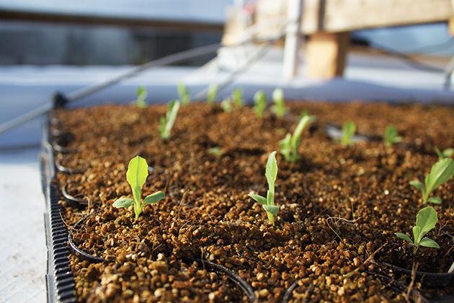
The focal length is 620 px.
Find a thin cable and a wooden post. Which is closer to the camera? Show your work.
Thin cable: at (145, 66), depth: about 108.4 cm
Wooden post: at (326, 54), depth: about 131.3 cm
Compare the depths: 108.4 < 131.3
Closer: thin cable
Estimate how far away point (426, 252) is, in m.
0.68
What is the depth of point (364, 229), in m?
0.71
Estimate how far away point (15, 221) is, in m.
0.78
